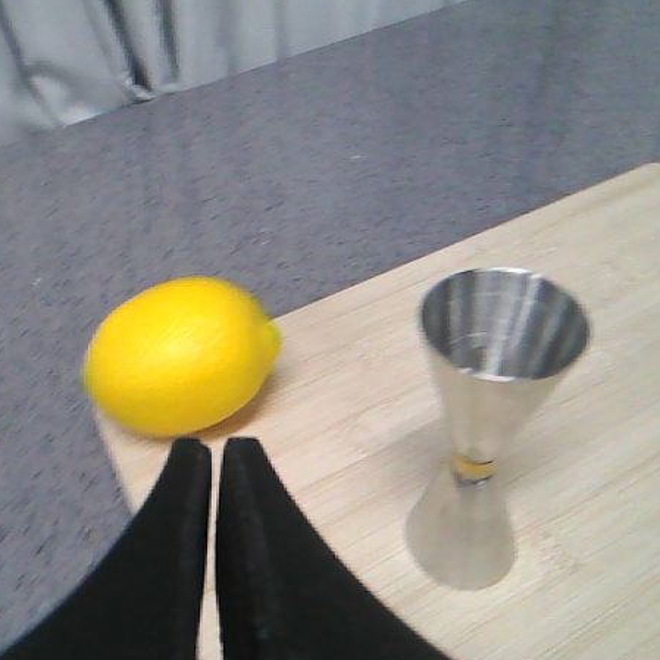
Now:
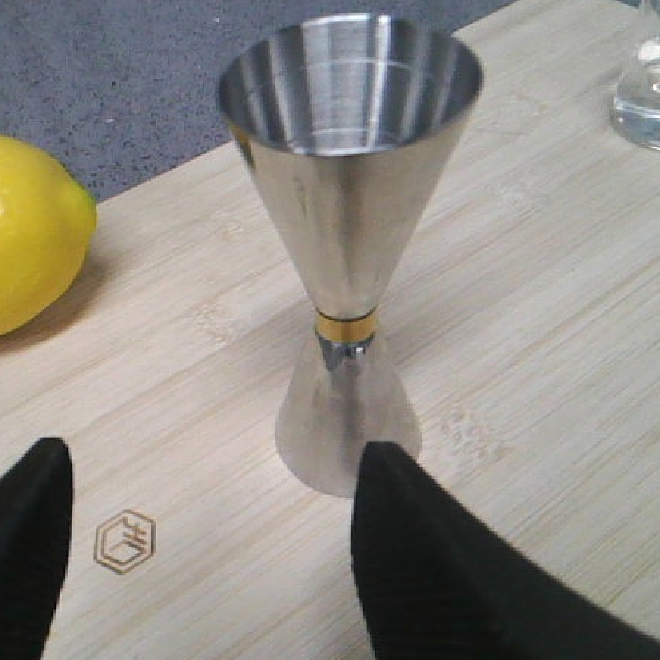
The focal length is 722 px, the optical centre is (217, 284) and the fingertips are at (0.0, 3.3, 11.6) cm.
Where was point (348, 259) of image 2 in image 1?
[487, 431]
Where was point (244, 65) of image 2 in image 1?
[435, 293]
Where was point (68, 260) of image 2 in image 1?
[256, 380]
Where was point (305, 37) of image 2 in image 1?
[477, 277]
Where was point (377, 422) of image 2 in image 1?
[487, 536]
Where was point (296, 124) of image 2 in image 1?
[459, 328]
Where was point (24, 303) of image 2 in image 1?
[224, 408]
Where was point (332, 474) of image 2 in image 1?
[451, 570]
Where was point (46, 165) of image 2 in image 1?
[249, 307]
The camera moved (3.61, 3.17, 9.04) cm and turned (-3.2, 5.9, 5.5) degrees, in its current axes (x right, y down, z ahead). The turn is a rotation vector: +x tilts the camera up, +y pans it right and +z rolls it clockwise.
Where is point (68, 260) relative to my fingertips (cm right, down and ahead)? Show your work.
Match in image 1: (256, 380)
Lens distortion: small
Corrected for the turn = (256, 380) rotated by (3.2, -5.9, -5.5) degrees = (189, 339)
Shift in x = 189 − 68 = 121 px
Pixels from centre = 189 − 217 = -28 px
Depth = (focal length × move right − pixels from centre × move ahead) ÷ shift = (722 × 3.61 − (-28) × 9.04) ÷ 121 = (2606.42 − (-253.12)) ÷ 121 = 2859.54 ÷ 121 = 23.6 cm
Right of the camera = (x − centre x) × depth ÷ focal length = (68 − 217) × 23.6 ÷ 722 = -4.9 cm
Down from the camera = (y − centre y) × depth ÷ focal length = (260 − 284) × 23.6 ÷ 722 = -0.8 cm
From the fingertips = (right, down, depth) − fingertips = (-4.9, -0.8, 23.6) − (0.0, 3.3, 11.6) = (-4.9, -4.1, 12.0) cm
Would the fingertips close on that exact spot? no
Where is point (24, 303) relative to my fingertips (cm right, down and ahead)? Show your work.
Match in image 1: (224, 408)
Lens distortion: small
Corrected for the turn = (224, 408) rotated by (3.2, -5.9, -5.5) degrees = (160, 370)
Shift in x = 160 − 24 = 136 px
Pixels from centre = 160 − 217 = -57 px
Depth = (focal length × move right − pixels from centre × move ahead) ÷ shift = (722 × 3.61 − (-57) × 9.04) ÷ 136 = (2606.42 − (-515.28)) ÷ 136 = 3121.7 ÷ 136 = 23.0 cm
Right of the camera = (x − centre x) × depth ÷ focal length = (24 − 217) × 23.0 ÷ 722 = -6.1 cm
Down from the camera = (y − centre y) × depth ÷ focal length = (303 − 284) × 23.0 ÷ 722 = 0.6 cm
From the fingertips = (right, down, depth) − fingertips = (-6.1, 0.6, 23.0) − (0.0, 3.3, 11.6) = (-6.1, -2.7, 11.4) cm
Would the fingertips close on that exact spot? no
